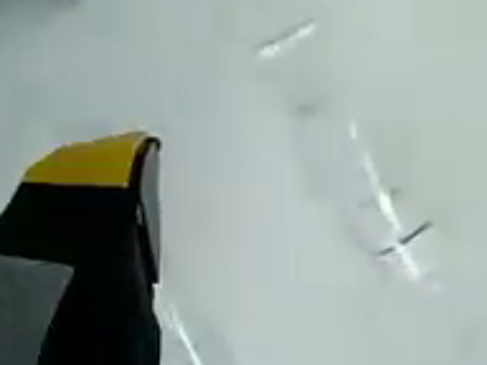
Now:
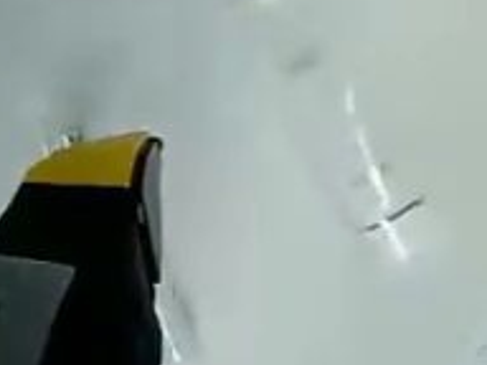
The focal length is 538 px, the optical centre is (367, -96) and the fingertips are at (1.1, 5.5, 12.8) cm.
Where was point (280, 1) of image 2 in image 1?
[285, 52]
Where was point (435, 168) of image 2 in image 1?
[442, 191]
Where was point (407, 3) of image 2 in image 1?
[403, 44]
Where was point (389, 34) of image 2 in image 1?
[388, 72]
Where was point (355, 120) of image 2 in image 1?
[361, 146]
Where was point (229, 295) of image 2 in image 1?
[250, 319]
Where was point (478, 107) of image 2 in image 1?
[476, 133]
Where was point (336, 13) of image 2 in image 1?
[339, 57]
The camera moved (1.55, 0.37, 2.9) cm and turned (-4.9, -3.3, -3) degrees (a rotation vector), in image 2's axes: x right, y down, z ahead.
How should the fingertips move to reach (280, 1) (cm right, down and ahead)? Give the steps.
In image 1: (285, 52)
Lens distortion: small
Without the rotation = (285, 52) rotated by (4.9, 3.3, 3) degrees = (311, -1)
Disparity in x = 311 - 280 = 31 px
Pixels from centre = 311 - 367 = -56 px
Depth = (focal length * move right - pixels from centre * move ahead) / disparity = (538 * 1.55 - (-56) * 2.9) / 31 = (833.9 - (-162.4)) / 31 = 996.3 / 31 = 32.1 cm
Right of the camera ≈ -5.3 cm
Down from the camera ≈ 5.9 cm
Offset = (right, down, depth) - fingertips = (-5.3, 5.9, 32.1) - (1.1, 5.5, 12.8) = (-6.4, 0.4, 19.3) cm
Would the fingertips close on that exact spot? no
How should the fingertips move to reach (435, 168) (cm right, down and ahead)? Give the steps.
In image 1: (442, 191)
Lens distortion: too large to triangulate
Estimated depth ≈ 31.9 cm
Right of the camera ≈ 4.4 cm
Down from the camera ≈ 17.3 cm
Offset = (right, down, depth) - fingertips = (4.4, 17.3, 31.9) - (1.1, 5.5, 12.8) = (3.3, 11.8, 19.1) cm
Would the fingertips close on that exact spot? no
